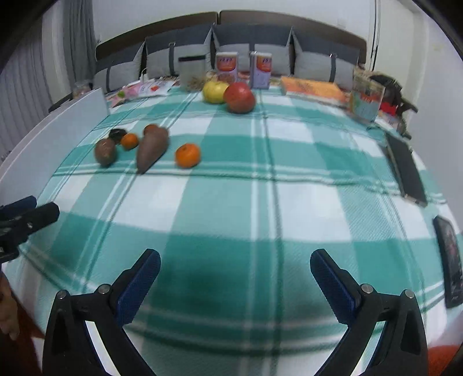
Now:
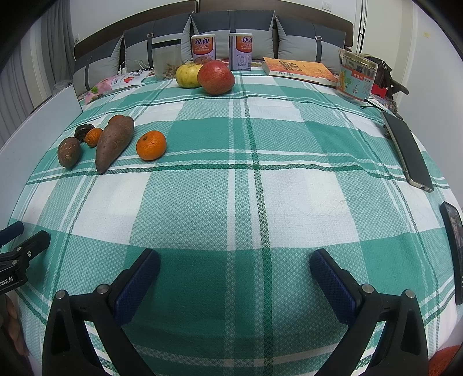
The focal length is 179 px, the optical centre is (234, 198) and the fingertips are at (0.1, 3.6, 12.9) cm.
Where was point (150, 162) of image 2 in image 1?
[186, 169]
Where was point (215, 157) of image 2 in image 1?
[241, 169]
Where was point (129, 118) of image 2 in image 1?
[164, 128]
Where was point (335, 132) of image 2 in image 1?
[340, 153]
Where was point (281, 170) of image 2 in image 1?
[293, 183]
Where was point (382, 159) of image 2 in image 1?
[380, 177]
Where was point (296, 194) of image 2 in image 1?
[304, 204]
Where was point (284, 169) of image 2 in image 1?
[296, 183]
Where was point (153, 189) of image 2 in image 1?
[190, 192]
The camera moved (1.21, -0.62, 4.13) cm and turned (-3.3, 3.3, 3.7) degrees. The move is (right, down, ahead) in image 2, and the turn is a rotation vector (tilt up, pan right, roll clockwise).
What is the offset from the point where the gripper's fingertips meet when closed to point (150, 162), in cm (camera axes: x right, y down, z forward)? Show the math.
In image 1: (186, 169)
Lens distortion: too large to triangulate
Depth ≈ 16.7 cm
Right of the camera ≈ -8.6 cm
Down from the camera ≈ -3.7 cm
From the fingertips = (right, down, depth) − fingertips = (-8.6, -3.7, 16.7) − (0.1, 3.6, 12.9) = (-8.7, -7.3, 3.8) cm
Between the fingers? no
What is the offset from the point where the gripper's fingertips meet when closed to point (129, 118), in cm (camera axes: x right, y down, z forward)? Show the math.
In image 1: (164, 128)
Lens distortion: too large to triangulate
Depth ≈ 18.4 cm
Right of the camera ≈ -13.5 cm
Down from the camera ≈ -10.4 cm
From the fingertips = (right, down, depth) − fingertips = (-13.5, -10.4, 18.4) − (0.1, 3.6, 12.9) = (-13.6, -14.0, 5.5) cm
Between the fingers? no
